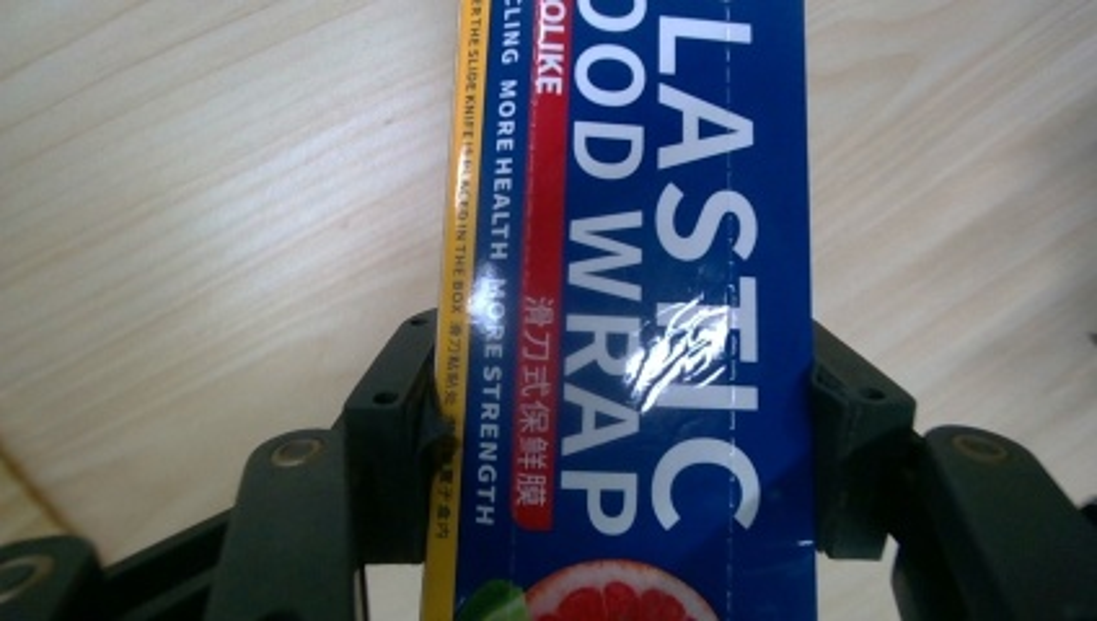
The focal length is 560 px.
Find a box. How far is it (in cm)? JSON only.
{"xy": [622, 500], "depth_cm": 7.9}
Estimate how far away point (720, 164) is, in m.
0.089
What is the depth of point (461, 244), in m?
0.086
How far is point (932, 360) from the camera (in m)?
0.248
